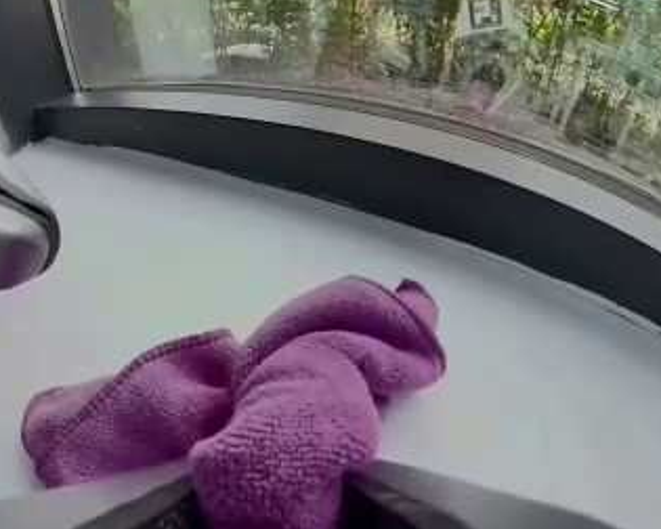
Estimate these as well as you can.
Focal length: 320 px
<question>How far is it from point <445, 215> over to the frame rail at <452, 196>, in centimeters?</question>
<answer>1.3cm</answer>
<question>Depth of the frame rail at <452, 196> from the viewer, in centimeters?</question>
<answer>19.3cm</answer>
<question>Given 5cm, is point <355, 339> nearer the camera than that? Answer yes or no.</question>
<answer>No</answer>
